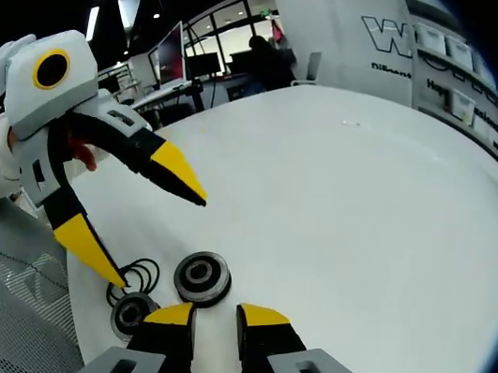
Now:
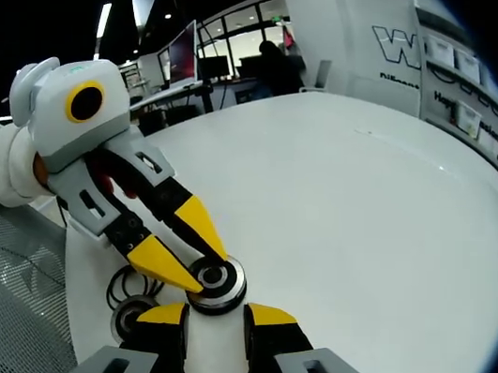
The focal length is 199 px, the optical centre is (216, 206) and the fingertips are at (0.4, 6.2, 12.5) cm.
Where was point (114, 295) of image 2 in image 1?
[113, 294]
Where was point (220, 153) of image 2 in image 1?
[211, 152]
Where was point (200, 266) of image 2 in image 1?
[187, 263]
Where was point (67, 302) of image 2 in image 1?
[71, 306]
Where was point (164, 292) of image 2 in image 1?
[157, 288]
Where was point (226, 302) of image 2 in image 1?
[210, 296]
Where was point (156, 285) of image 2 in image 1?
[150, 282]
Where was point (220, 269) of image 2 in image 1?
[206, 266]
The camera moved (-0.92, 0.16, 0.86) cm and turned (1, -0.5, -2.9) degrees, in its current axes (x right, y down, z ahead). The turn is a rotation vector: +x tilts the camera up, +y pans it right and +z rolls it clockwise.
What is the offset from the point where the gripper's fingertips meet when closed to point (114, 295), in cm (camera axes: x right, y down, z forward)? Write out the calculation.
In image 1: (113, 294)
Lens distortion: too large to triangulate
Depth by eye ≈ 14.5 cm
Right of the camera ≈ -8.9 cm
Down from the camera ≈ 7.9 cm
Offset = (right, down, depth) − fingertips = (-8.9, 7.9, 14.5) − (0.4, 6.2, 12.5) = (-9.3, 1.7, 2.0) cm
Would the fingertips close on that exact spot? no
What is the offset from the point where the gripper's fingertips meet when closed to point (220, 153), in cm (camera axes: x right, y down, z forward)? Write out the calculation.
In image 1: (211, 152)
Lens distortion: small
With the camera's turn undone = (211, 152) rotated by (-1, 0.5, 2.9) degrees = (215, 156)
Parallax in x = 215 − 220 = -5 px, too small to triangulate
Depth by eye ≈ 33.2 cm
Right of the camera ≈ 0.7 cm
Down from the camera ≈ -9.1 cm
Offset = (right, down, depth) − fingertips = (0.7, -9.1, 33.2) − (0.4, 6.2, 12.5) = (0.3, -15.3, 20.7) cm
Would the fingertips close on that exact spot? no
